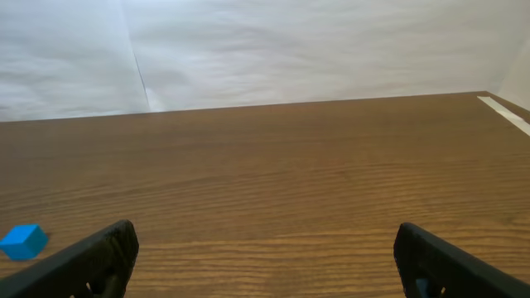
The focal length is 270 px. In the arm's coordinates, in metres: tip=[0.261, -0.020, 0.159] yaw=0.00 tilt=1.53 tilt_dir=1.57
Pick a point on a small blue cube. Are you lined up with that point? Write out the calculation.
Small blue cube: pixel (22, 244)
Spot straight below the gripper: below the picture
Offset right in the picture ≈ -0.269 m
Offset up in the picture ≈ 0.125 m
Picture right, in the arm's axes = (cos(yaw), sin(yaw)) = (cos(0.00), sin(0.00)) = (1.000, 0.000)
Picture up, in the arm's axes = (-sin(yaw), cos(yaw)) = (0.000, 1.000)
Move = offset right × picture right + offset up × picture up = -0.269 × (1.000, 0.000) + 0.125 × (0.000, 1.000) = (-0.269, 0.125) m
Goal = tip + move = (0.261, -0.020) + (-0.269, 0.125) = (-0.008, 0.105) m
Length of the move = √((-0.269)² + 0.125²) = 0.297 m
Lined up (within 0.02 m)? 0.297 ≥ 0.02, so no
